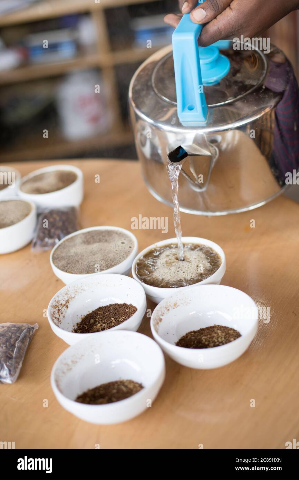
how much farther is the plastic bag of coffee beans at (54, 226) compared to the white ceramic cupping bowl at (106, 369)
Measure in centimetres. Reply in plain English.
20.2 centimeters behind.
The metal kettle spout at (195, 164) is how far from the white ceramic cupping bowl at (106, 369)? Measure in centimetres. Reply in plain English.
Best guess: 23.7 centimeters.
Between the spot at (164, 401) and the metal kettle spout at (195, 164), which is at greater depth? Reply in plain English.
the metal kettle spout at (195, 164)
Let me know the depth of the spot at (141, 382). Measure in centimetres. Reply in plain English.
It's roughly 63.3 centimeters from the lens.
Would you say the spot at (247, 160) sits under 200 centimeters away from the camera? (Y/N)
Y.
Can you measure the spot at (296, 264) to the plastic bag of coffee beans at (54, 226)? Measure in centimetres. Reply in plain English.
Straight line: 28.8 centimeters.
